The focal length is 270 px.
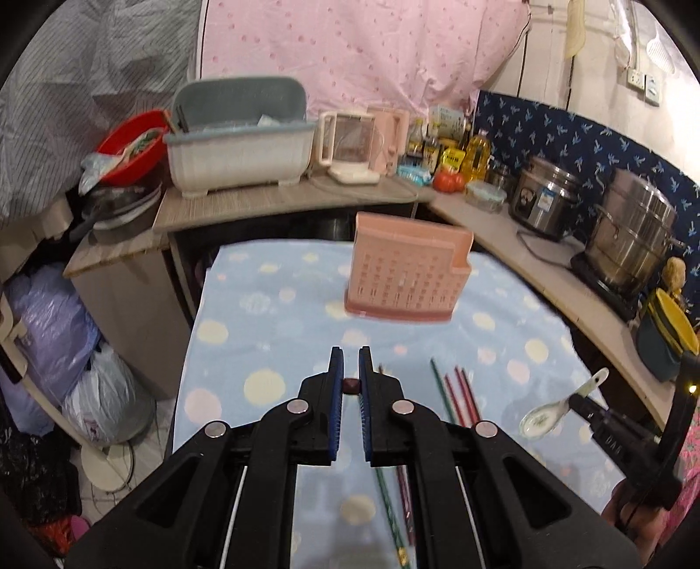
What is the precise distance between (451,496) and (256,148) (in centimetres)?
70.1

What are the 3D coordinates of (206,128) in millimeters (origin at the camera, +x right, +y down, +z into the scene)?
(-455, -494, 659)

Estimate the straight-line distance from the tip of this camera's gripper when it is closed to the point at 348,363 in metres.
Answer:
0.230

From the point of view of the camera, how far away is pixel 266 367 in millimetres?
325

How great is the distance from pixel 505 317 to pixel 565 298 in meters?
0.221

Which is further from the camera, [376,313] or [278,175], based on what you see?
[278,175]

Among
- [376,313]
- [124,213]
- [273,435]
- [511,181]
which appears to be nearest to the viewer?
[273,435]

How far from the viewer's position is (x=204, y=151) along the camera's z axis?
512mm

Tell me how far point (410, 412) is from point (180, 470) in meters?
0.065

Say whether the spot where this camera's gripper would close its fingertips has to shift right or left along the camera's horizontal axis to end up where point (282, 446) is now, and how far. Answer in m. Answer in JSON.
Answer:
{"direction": "left", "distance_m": 0.017}

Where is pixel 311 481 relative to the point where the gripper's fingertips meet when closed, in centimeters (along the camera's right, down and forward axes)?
(-4.0, 16.7, 8.9)

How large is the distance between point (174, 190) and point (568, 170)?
1447mm

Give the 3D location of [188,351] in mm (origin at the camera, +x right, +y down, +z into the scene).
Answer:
(-221, 91, 312)

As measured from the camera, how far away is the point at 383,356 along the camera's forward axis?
1.209ft

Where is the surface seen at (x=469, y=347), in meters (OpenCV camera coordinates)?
(0.190, 0.102, 0.395)

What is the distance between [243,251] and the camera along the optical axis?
0.534 m

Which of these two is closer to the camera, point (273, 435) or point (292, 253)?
point (273, 435)

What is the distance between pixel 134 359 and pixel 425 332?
3.033 ft

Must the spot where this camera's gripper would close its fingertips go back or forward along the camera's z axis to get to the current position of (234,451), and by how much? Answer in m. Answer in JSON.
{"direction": "back", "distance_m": 0.072}

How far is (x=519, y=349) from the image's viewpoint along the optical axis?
15.63 inches

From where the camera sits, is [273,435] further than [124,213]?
No

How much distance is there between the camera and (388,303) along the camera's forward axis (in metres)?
0.413

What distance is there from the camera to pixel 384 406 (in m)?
0.079

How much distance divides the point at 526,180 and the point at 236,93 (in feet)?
3.233

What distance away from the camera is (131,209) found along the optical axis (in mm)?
505

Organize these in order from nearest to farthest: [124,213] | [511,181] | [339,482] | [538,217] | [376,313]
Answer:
[339,482]
[376,313]
[124,213]
[538,217]
[511,181]

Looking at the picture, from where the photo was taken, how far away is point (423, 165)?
107.0cm
